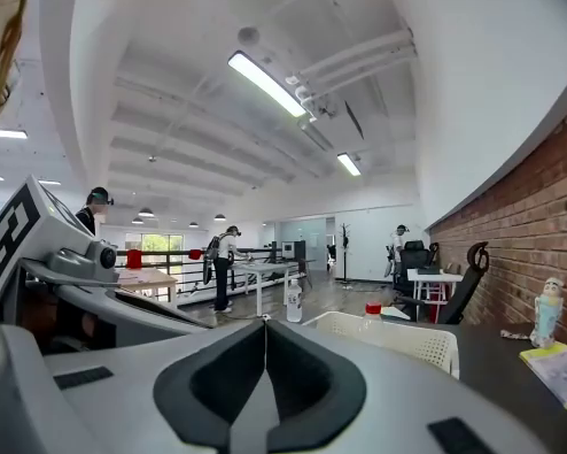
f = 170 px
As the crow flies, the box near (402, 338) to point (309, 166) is 16.6 feet.
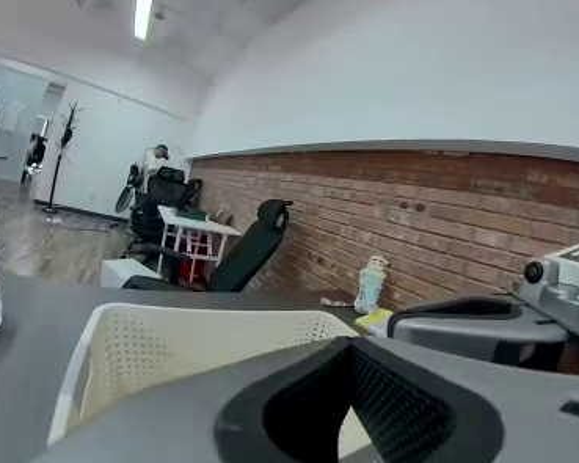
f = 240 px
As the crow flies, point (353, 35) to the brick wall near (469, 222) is 4.1 feet.
